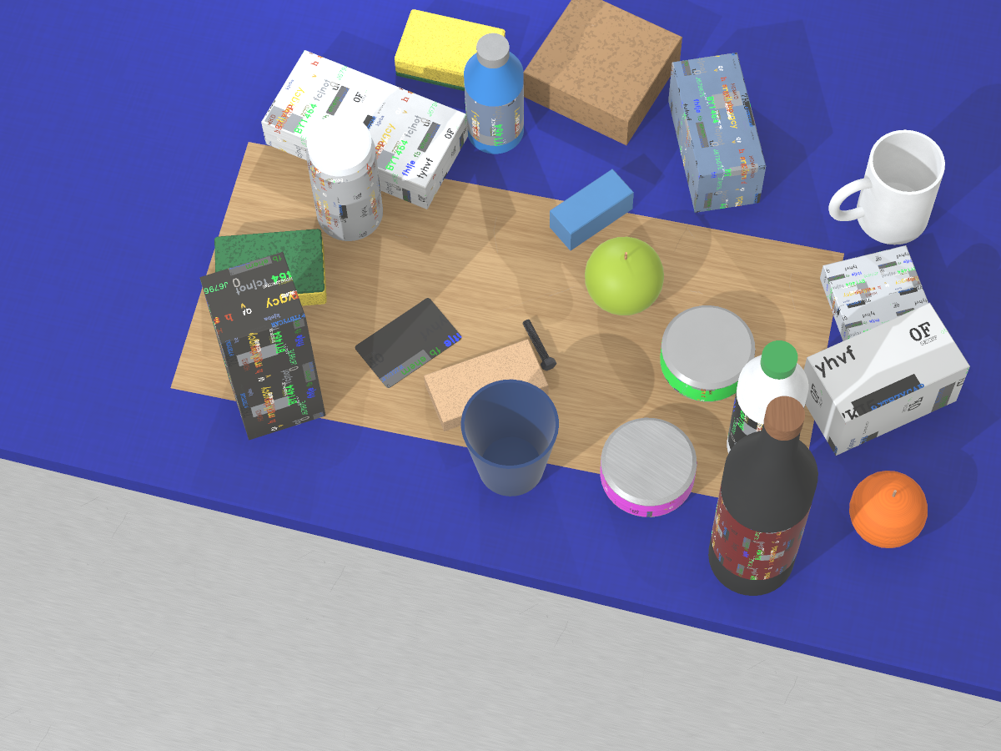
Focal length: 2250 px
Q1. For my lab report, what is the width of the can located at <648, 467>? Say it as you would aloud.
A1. eight centimetres

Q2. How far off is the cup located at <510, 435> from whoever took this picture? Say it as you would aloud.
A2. two hundred three centimetres

